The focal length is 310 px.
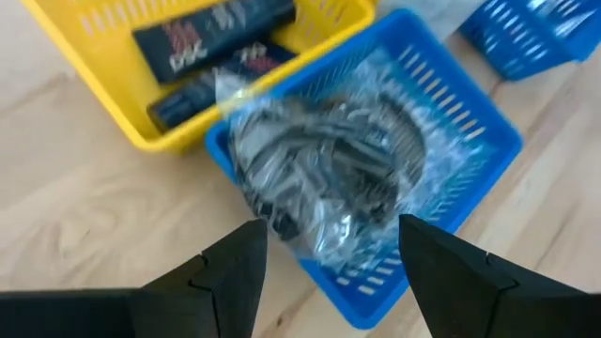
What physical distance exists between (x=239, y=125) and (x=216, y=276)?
0.082 metres

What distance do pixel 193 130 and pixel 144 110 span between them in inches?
2.75

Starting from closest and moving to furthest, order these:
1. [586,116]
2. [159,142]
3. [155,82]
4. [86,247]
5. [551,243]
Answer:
[159,142] < [86,247] < [155,82] < [551,243] < [586,116]

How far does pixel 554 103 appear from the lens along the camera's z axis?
287 millimetres

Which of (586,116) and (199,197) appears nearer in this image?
(199,197)

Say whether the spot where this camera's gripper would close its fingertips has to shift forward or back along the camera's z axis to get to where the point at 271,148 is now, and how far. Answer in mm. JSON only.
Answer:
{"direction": "forward", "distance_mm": 21}

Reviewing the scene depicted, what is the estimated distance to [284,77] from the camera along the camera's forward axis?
0.154 meters

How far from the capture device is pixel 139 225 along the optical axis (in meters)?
0.167

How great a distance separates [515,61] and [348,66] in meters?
0.169

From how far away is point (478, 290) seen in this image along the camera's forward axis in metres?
0.065

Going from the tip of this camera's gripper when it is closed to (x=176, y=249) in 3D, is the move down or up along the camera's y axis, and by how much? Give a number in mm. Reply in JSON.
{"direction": "down", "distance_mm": 24}

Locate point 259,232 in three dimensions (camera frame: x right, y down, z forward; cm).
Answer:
(-1.3, 1.8, 9.1)

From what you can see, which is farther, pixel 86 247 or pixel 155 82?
pixel 155 82

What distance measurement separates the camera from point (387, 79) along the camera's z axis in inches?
8.17

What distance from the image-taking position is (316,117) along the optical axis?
143mm

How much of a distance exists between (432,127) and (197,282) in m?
0.190

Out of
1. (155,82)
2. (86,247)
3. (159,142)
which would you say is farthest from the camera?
(155,82)

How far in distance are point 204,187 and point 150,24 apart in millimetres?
112

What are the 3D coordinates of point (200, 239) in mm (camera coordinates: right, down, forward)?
(-59, 39, 174)

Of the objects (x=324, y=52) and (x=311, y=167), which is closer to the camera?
(x=311, y=167)

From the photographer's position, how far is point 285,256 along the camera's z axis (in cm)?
18.5

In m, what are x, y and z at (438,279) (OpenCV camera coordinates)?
(0.036, 0.028, 0.080)

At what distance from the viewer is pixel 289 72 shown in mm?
155

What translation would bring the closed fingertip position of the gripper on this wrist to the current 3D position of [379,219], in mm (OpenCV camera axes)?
(30, 5, 48)

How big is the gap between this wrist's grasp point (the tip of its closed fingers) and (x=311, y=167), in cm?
3.3

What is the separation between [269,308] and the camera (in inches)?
6.87

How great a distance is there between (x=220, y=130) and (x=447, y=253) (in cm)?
10.4
